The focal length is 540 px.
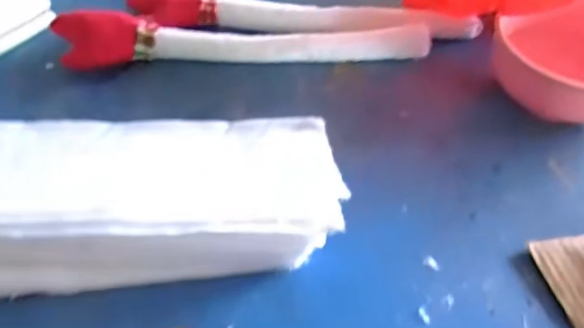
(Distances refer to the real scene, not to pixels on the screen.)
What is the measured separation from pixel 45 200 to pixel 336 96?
298mm

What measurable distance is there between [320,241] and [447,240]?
0.120 m

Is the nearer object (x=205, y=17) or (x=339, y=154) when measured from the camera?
(x=339, y=154)

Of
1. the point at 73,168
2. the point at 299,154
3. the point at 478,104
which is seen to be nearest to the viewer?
the point at 73,168

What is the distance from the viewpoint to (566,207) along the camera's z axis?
18.66 inches

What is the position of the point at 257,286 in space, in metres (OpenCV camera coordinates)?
(-0.027, 0.094, 0.411)

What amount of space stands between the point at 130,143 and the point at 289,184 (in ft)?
0.423

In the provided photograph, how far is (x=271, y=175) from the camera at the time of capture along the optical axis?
0.412 m

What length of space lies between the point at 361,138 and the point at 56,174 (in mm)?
272

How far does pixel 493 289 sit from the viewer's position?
423 millimetres

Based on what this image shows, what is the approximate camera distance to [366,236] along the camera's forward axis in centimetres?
44.1

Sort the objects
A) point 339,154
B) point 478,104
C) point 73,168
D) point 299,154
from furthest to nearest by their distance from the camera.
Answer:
point 478,104
point 339,154
point 299,154
point 73,168

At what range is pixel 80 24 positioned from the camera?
53.9 cm

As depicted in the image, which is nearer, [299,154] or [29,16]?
[299,154]

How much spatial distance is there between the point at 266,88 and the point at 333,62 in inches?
3.15

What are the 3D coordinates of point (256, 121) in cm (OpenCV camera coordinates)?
(-3.0, -3.6, 44.5)

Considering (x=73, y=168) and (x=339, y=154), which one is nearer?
(x=73, y=168)

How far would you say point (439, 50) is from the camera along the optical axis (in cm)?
60.7

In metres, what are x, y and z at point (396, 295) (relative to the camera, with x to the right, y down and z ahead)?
(0.078, 0.099, 0.412)

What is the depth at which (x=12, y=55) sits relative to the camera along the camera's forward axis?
1.827 feet

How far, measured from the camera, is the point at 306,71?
0.573 meters

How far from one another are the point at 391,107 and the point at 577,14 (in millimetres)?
222

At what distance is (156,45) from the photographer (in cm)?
55.0
